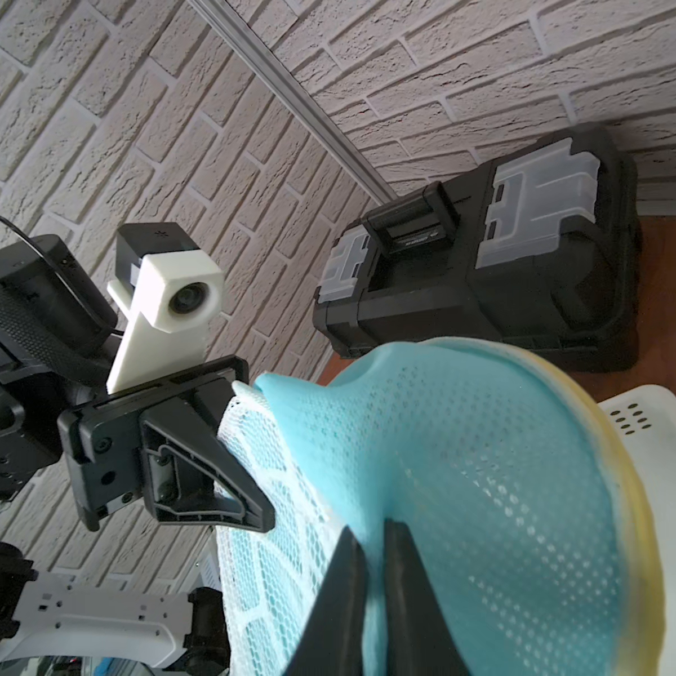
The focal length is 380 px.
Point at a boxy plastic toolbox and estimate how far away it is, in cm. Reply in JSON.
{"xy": [499, 254], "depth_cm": 36.8}
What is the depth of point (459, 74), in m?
0.504
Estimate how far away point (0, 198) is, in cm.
55.2
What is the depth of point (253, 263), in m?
0.773
